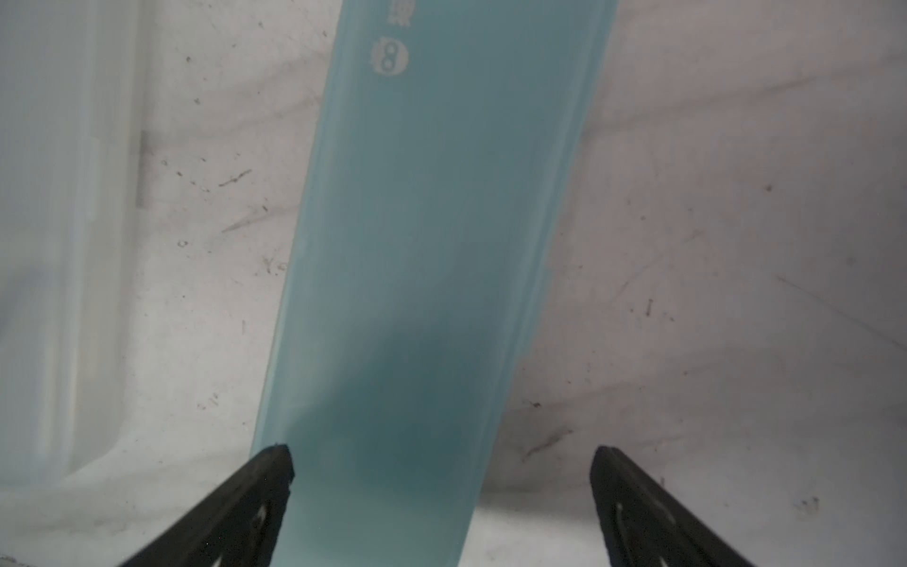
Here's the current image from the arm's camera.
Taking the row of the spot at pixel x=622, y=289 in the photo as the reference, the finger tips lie below it.
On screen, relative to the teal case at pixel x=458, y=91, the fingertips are lower.
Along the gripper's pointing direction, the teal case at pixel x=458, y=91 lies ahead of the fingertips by 5 cm.
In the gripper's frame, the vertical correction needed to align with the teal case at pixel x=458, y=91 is 9 cm up.
